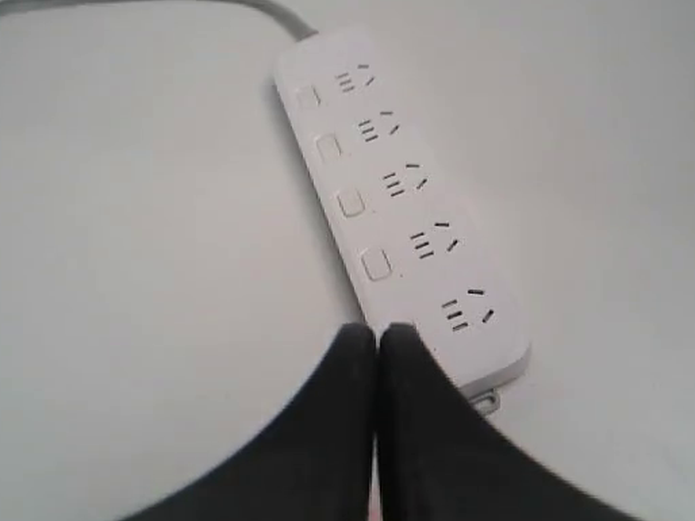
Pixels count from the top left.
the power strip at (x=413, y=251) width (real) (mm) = 66
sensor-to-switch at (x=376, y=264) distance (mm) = 342
